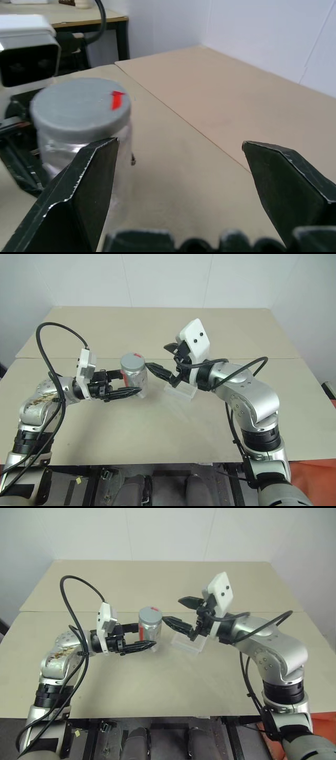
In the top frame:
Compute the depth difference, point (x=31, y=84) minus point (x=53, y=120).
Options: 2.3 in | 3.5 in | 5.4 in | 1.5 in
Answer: 2.3 in
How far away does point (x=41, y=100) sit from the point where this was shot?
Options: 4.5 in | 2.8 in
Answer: 4.5 in
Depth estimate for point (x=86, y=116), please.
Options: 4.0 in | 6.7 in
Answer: 4.0 in
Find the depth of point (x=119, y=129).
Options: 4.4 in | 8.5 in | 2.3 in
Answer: 4.4 in
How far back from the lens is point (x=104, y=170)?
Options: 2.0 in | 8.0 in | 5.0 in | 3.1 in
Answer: 3.1 in
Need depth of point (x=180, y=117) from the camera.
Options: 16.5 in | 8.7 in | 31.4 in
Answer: 16.5 in
